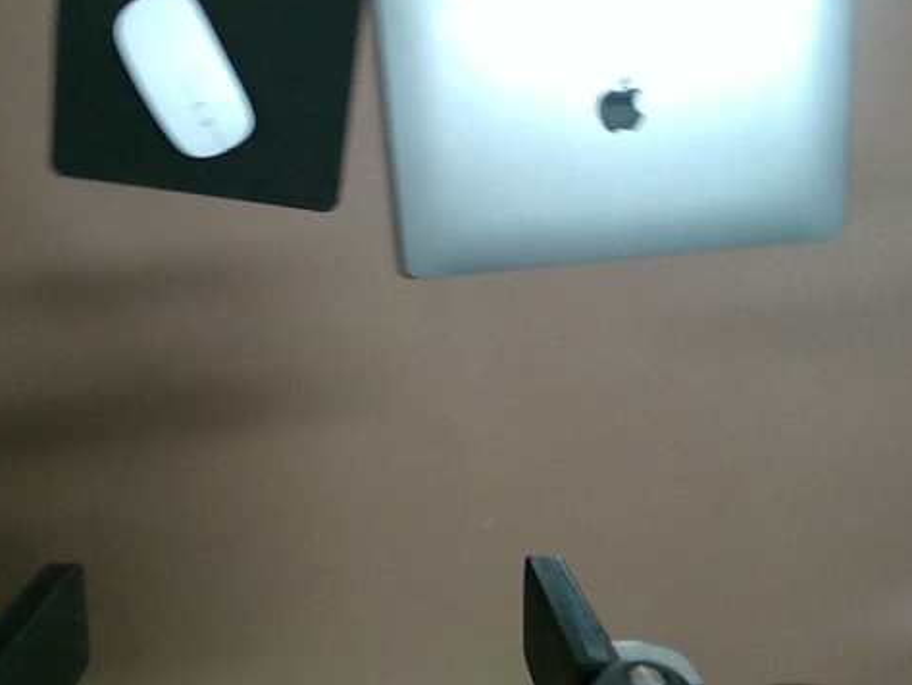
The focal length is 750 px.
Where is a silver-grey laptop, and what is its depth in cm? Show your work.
Location: (616, 95)
Edges: (387, 118), (850, 70)
Size in pixels = √((850 - 387)² + (118 - 70)²) = 465 px
True size ≈ 30.6 cm
Depth = focal length × true size / size in pixels = 750 × 30.6 / 465 = 49.4 cm
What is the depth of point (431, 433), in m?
0.562
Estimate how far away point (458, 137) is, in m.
0.503
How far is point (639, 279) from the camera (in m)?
0.528
